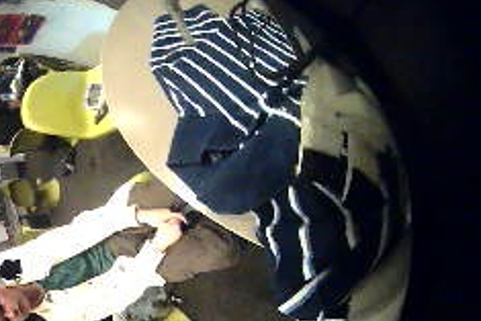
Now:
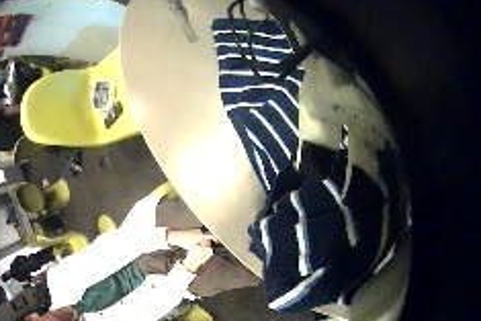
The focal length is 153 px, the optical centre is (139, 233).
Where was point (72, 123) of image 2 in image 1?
[66, 118]
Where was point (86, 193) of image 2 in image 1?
[75, 192]
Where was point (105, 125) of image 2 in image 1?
[94, 121]
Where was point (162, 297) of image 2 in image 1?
[131, 281]
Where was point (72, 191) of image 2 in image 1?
[62, 190]
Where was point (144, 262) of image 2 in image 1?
[115, 243]
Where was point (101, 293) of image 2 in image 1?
[69, 272]
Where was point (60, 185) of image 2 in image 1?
[52, 184]
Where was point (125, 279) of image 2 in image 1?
[96, 259]
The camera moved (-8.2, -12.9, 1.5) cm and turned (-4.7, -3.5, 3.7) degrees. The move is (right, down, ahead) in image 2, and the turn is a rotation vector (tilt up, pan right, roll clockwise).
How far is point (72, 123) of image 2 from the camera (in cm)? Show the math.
Match in image 1: (66, 118)
Lens distortion: too large to triangulate
Estimated depth ≈ 65.7 cm
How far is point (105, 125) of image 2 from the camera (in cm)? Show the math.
Match in image 1: (94, 121)
Lens distortion: too large to triangulate
Estimated depth ≈ 71.6 cm
